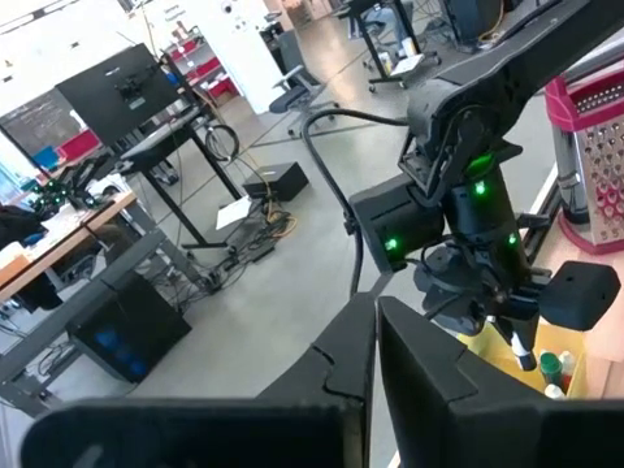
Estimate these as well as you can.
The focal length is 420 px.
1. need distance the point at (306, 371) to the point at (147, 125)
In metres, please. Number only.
3.31
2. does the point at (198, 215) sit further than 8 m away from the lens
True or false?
False.
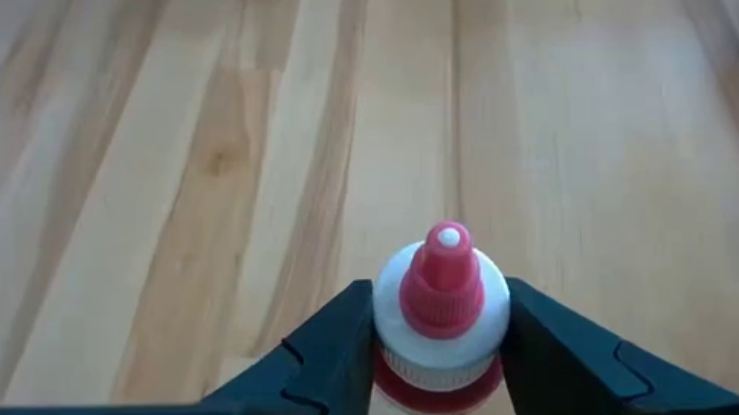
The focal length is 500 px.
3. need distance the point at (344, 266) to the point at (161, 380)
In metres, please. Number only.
0.09
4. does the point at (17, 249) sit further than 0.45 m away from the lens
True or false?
False.
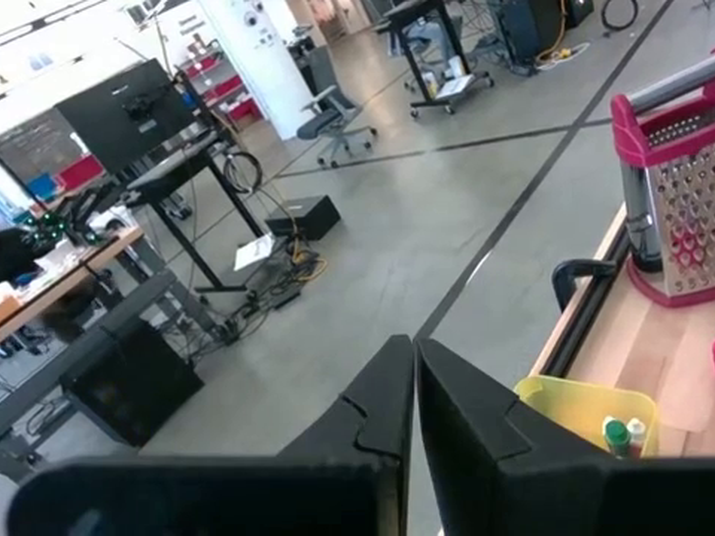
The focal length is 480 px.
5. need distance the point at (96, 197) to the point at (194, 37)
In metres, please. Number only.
3.22
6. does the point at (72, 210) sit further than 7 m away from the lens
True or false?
False.
